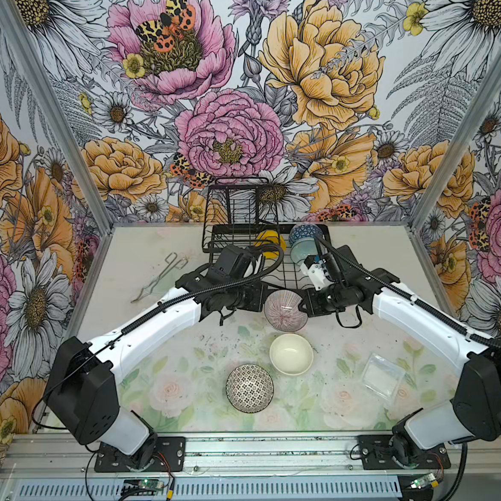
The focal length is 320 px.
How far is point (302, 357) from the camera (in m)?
0.887
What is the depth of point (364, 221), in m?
1.293
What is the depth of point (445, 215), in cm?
110.9
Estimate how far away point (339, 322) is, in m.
0.734
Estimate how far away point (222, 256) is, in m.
0.636
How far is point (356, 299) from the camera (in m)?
0.617
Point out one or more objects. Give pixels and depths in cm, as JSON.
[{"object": "dotted pattern bowl", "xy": [250, 383], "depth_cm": 84.7}, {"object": "clear plastic container", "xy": [380, 376], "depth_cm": 87.7}]
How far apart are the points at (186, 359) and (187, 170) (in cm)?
60.8
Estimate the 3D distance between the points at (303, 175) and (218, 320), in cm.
65.1
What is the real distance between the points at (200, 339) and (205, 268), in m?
0.369
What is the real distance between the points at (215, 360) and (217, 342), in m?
0.055
